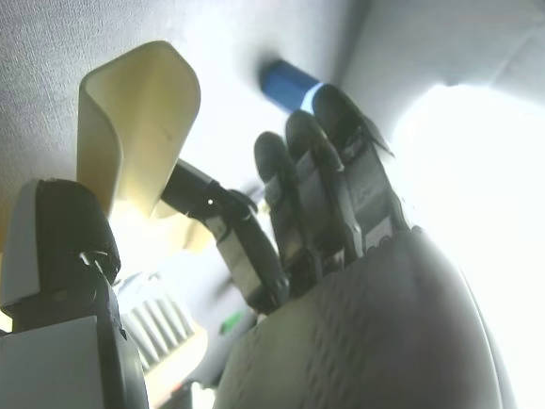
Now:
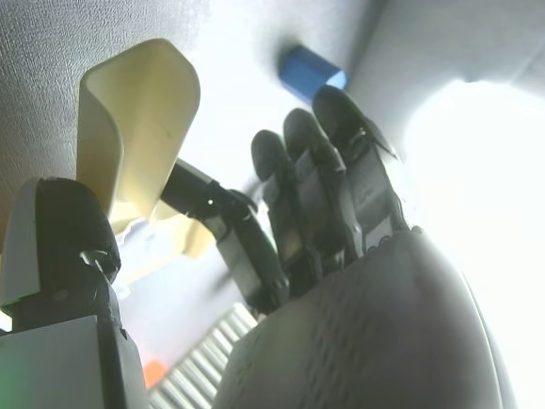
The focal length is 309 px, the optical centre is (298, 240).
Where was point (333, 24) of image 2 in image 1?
[313, 37]
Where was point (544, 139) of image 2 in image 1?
[527, 137]
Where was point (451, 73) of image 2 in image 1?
[432, 78]
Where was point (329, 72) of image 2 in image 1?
[310, 85]
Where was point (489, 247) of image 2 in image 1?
[484, 246]
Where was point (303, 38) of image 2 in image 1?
[283, 53]
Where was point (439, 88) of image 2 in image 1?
[422, 92]
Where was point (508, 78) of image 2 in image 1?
[487, 80]
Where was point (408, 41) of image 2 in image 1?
[390, 49]
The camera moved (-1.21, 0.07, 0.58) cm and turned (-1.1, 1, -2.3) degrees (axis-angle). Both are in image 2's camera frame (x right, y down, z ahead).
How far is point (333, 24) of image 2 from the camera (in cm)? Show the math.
Same point in image 1: (313, 37)
Lens distortion: small
With the camera's turn undone = (313, 37) rotated by (1.1, -1, 2.3) degrees = (316, 29)
Disparity in x = 316 - 333 = -17 px
Pixels from centre = 316 - 298 = 18 px
Depth = (focal length * move right - pixels from centre * move ahead) / disparity = (309 * (-1.21) - 18 * 0.58) / (-17) = (-373.89 - 10.44) / (-17) = -384.33 / (-17) = 22.6 cm
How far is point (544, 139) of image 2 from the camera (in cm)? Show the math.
Same point in image 1: (527, 137)
Lens distortion: small
With the camera's turn undone = (527, 137) rotated by (1.1, -1, 2.3) degrees = (524, 141)
Disparity in x = 524 - 544 = -20 px
Pixels from centre = 524 - 298 = 226 px
Depth = (focal length * move right - pixels from centre * move ahead) / disparity = (309 * (-1.21) - 226 * 0.58) / (-20) = (-373.89 - 131.08) / (-20) = -504.97 / (-20) = 25.2 cm
